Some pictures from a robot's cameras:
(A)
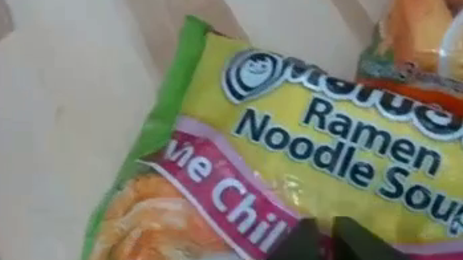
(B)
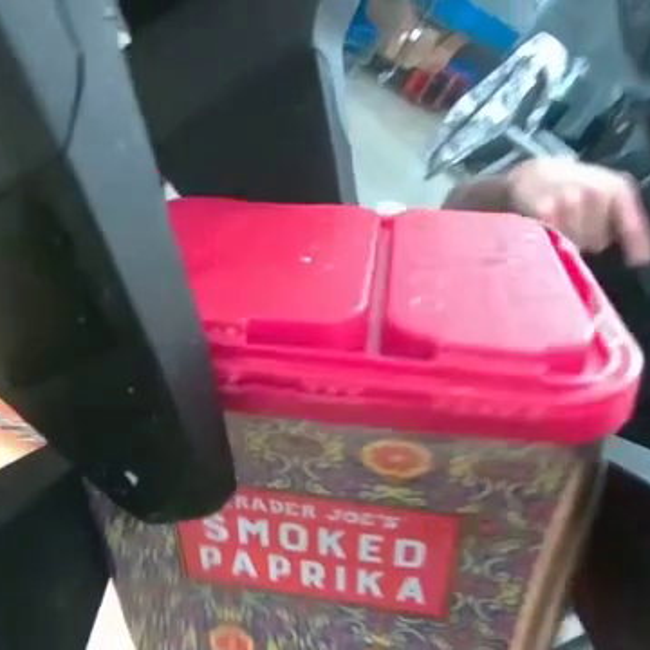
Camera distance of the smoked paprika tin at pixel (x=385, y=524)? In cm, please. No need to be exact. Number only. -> 7
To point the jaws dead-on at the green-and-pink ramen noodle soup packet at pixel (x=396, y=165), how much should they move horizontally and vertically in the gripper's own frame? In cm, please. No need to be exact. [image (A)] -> right: 2, up: 2
